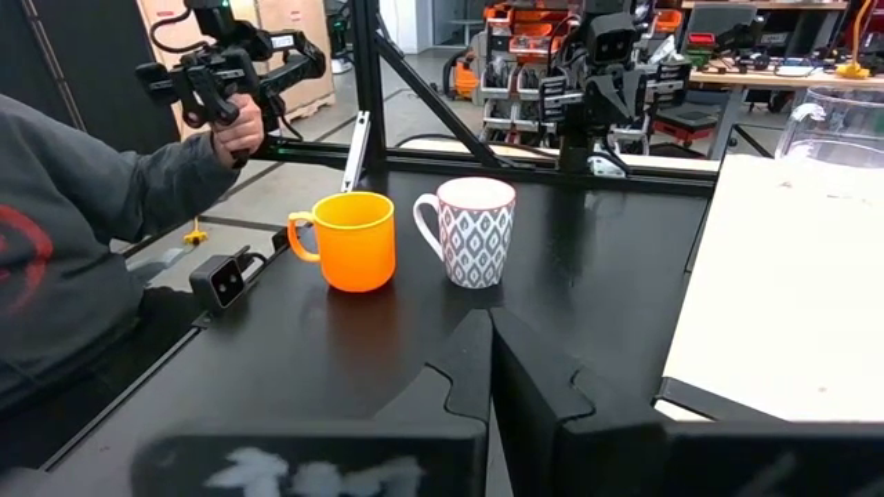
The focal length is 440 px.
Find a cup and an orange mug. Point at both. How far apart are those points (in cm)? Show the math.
Cup: at (471, 202), depth ~ 45.2 cm
Orange mug: at (351, 216), depth ~ 49.6 cm
Offset across the image ~ 13.2 cm
Depth offset = 49.6 - 45.2 = 4.4 cm
Distance = sqrt(offset across the image**2 + depth offset**2) = sqrt(13.2**2 + 4.4**2) = 13.9 cm
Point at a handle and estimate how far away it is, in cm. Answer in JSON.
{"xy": [428, 199], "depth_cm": 48.4}
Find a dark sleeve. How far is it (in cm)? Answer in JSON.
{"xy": [136, 193], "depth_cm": 65.7}
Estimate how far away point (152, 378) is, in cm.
38.9
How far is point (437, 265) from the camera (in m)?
0.54
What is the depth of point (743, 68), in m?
1.82
